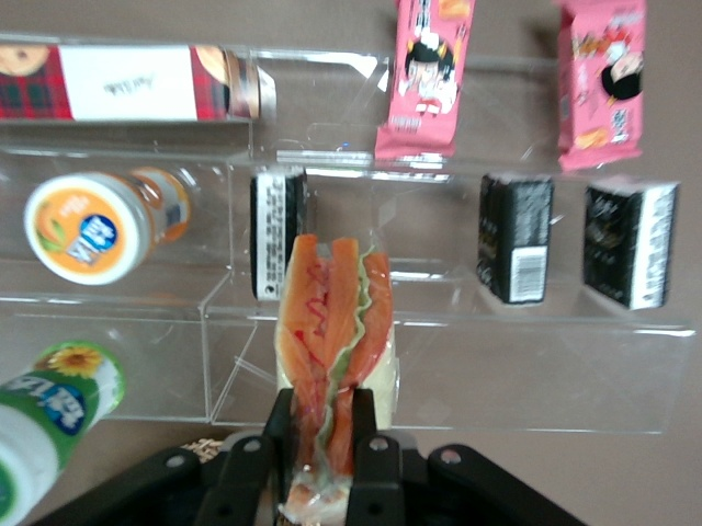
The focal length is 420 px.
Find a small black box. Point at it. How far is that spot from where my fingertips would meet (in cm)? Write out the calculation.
Where the fingertips would meet: pixel (329, 408), depth ≈ 15.5 cm
Small black box: pixel (516, 199), depth ≈ 23.1 cm
Ahead = object depth - fingertip depth = 23.1 - 15.5 = 7.6 cm
Right of the fingertips ≈ 9.8 cm
Down from the fingertips ≈ -8.8 cm
Distance = sqrt(ahead^2 + right^2 + down^2) = sqrt(7.6^2 + 9.8^2 + (-8.8)^2) = 15.2 cm
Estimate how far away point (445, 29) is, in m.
0.28
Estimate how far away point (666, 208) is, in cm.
23.4
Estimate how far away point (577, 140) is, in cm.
30.0
